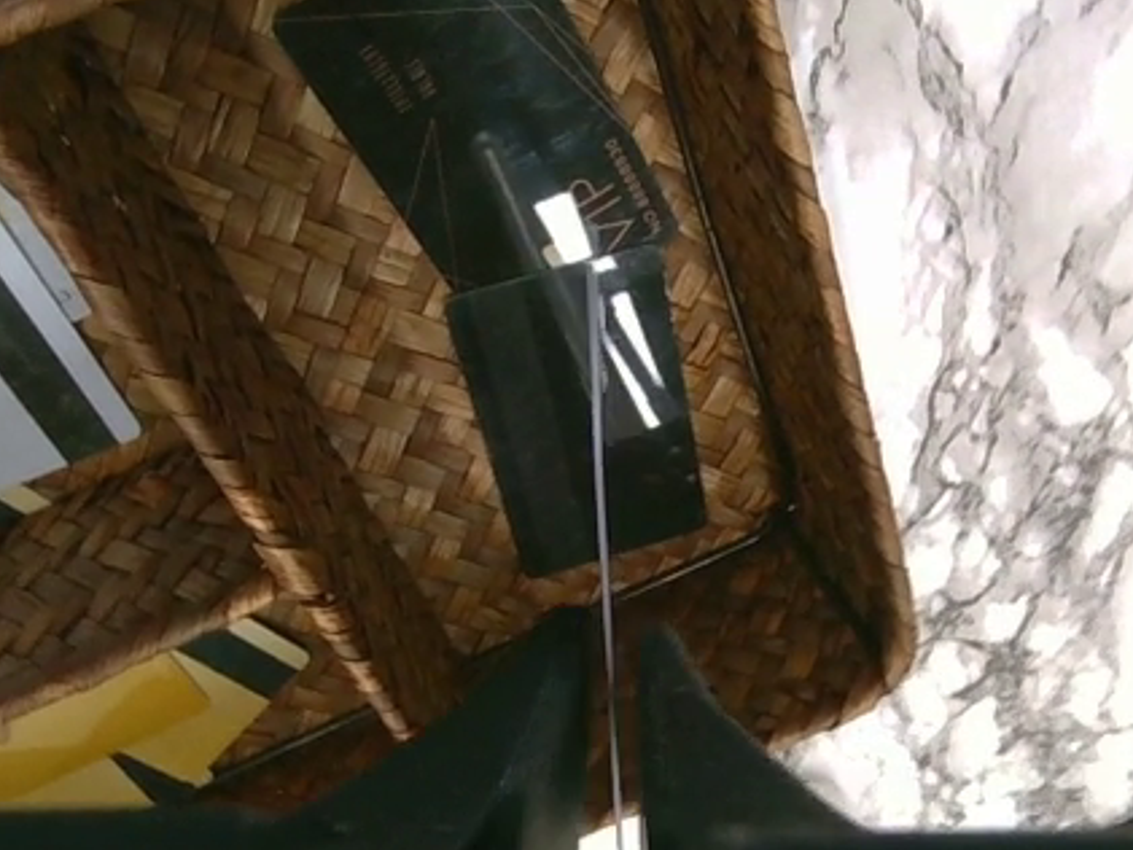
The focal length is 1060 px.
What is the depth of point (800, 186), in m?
0.175
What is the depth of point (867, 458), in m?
0.207
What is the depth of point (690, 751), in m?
0.092
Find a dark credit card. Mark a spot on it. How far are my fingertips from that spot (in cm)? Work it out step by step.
Where the fingertips would meet: pixel (602, 646), depth ≈ 14.9 cm
Dark credit card: pixel (445, 57), depth ≈ 21.8 cm
Ahead = object depth − fingertip depth = 21.8 − 14.9 = 6.9 cm
Right of the fingertips ≈ -3.6 cm
Down from the fingertips ≈ -11.3 cm
Straight-line distance = √(ahead² + right² + down²) = √(6.9² + (-3.6)² + (-11.3)²) = 13.7 cm
